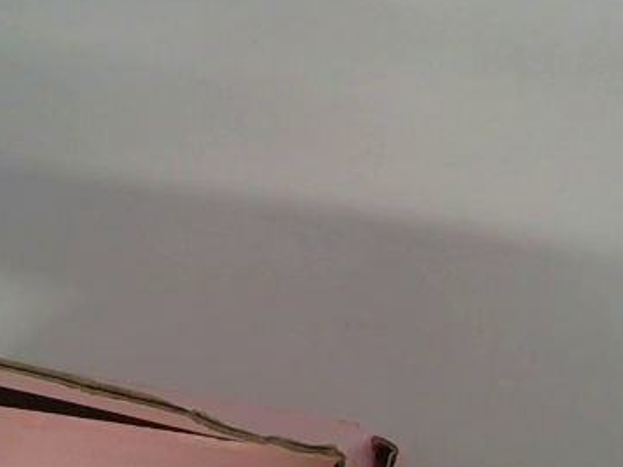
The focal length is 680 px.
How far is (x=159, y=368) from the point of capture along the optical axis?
0.758ft

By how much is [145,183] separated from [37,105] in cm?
6.7

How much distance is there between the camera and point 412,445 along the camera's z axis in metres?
0.208

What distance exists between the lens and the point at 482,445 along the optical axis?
0.205 m

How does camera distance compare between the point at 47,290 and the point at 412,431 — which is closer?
the point at 412,431

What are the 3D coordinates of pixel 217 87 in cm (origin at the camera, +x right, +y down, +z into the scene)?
(-3.8, -5.9, 28.3)

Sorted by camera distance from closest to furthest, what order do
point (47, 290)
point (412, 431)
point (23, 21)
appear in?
point (412, 431), point (47, 290), point (23, 21)

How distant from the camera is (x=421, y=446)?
207 mm

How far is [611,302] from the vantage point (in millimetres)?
220

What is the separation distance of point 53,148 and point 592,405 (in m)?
0.223

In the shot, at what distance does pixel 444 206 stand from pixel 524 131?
0.144ft

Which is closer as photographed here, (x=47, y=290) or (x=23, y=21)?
(x=47, y=290)

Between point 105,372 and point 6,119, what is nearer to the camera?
point 105,372

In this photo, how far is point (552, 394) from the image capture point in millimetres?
209

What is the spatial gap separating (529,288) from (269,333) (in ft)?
0.292

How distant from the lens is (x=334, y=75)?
0.278 m

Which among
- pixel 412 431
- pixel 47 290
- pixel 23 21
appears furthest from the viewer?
pixel 23 21

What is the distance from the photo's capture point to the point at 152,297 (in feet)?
0.800

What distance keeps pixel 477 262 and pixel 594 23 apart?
0.384ft

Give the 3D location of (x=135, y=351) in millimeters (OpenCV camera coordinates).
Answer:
(-61, 41, 235)

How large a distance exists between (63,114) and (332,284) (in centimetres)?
13.9

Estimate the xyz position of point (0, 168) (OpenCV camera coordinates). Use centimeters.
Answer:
(-12.5, -2.6, 27.9)

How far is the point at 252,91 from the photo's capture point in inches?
11.03
